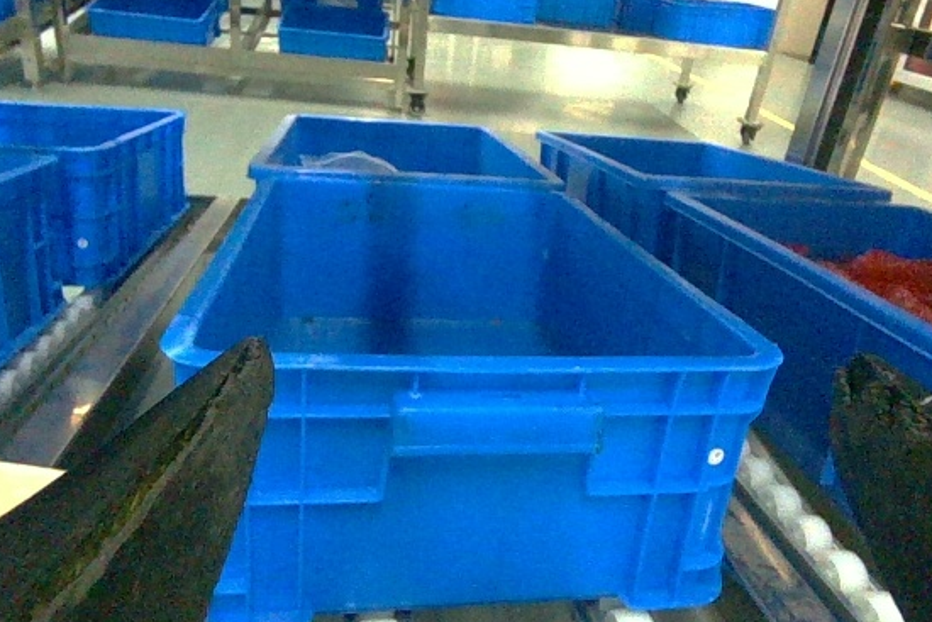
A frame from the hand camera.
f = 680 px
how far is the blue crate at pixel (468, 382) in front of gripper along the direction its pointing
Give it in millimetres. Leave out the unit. 175
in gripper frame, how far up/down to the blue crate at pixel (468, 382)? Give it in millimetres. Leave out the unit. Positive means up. -157
